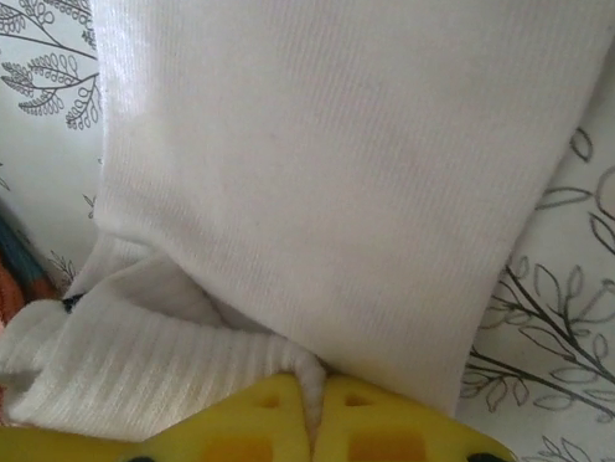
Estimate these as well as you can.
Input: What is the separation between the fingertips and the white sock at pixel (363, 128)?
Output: 53 millimetres
